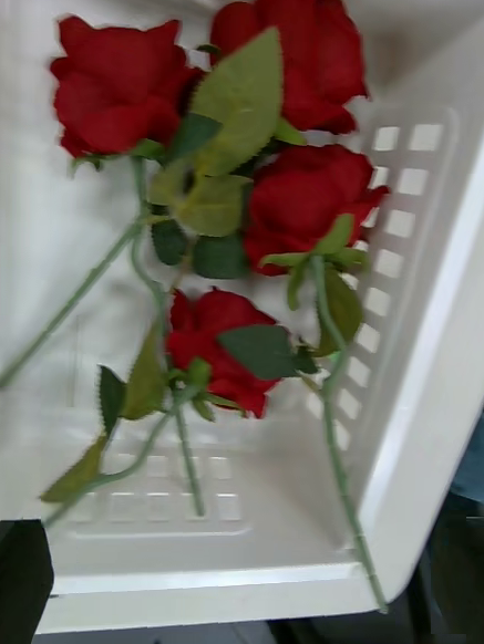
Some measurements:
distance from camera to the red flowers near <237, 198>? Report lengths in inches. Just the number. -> 9.1
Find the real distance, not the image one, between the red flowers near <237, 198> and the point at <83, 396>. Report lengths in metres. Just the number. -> 0.192
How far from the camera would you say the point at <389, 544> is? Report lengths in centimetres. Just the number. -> 46.5
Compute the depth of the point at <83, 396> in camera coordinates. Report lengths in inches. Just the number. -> 12.7
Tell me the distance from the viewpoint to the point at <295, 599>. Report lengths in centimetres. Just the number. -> 46.5
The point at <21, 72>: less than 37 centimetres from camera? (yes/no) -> Yes.
